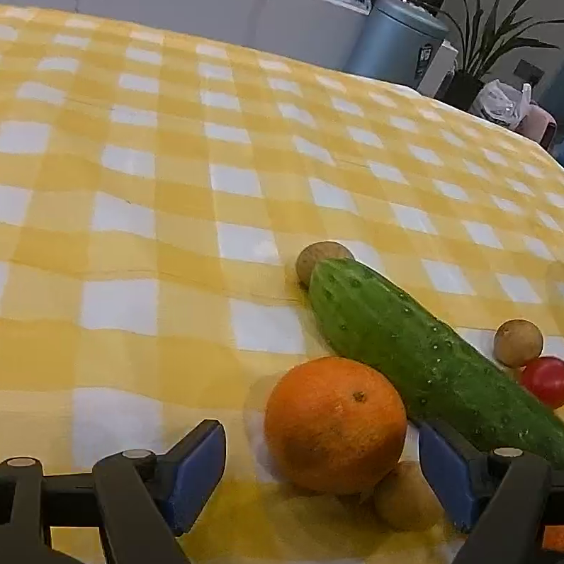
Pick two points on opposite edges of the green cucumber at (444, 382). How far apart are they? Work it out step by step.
Real size ≈ 3.7 cm
Edge pixels: (414, 420), (473, 347)
Size in the image = √((473 − 414)² + (420 − 347)²) = 94 px
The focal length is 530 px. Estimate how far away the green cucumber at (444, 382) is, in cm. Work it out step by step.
Depth = focal length × real size / size in the image = 530 × 3.7 / 94 = 20.9 cm
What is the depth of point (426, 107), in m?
0.56
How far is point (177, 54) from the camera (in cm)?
40.1
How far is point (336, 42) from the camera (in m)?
1.57
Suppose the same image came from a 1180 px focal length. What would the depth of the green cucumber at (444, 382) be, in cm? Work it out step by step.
Depth = focal length × real size / size in the image = 1180 × 3.7 / 94 = 46.4 cm
